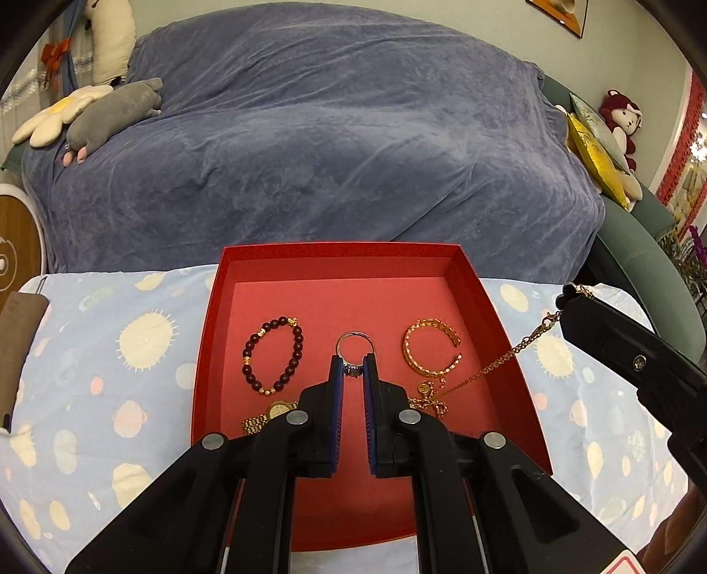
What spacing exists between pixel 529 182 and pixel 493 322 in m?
0.717

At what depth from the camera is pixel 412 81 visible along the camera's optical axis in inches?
29.93

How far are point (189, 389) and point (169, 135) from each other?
0.736m

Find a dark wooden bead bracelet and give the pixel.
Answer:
(274,353)

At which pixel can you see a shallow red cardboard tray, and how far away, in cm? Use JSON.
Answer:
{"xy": [212, 336], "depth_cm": 19.1}

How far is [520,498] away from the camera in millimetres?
42

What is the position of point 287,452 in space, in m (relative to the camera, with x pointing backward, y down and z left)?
(-0.064, 0.042, 0.018)

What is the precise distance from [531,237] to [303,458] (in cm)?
92.7

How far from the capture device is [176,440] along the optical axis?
0.523ft

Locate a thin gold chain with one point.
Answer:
[499,364]

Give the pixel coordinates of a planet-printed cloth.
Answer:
(111,353)

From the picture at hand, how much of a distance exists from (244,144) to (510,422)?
71.7cm

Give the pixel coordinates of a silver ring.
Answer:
(354,349)

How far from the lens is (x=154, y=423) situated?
0.532ft

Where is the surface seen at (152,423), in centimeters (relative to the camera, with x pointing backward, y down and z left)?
(-16.2, 10.4, 16.7)

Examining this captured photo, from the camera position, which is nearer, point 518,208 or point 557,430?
point 557,430

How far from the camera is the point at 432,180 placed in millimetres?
635

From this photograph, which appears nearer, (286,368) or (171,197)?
(286,368)

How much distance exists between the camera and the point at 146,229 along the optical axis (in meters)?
0.603

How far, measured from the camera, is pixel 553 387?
0.233 meters

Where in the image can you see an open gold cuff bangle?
(431,351)

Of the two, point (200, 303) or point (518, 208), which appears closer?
point (200, 303)

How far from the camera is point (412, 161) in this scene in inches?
23.99
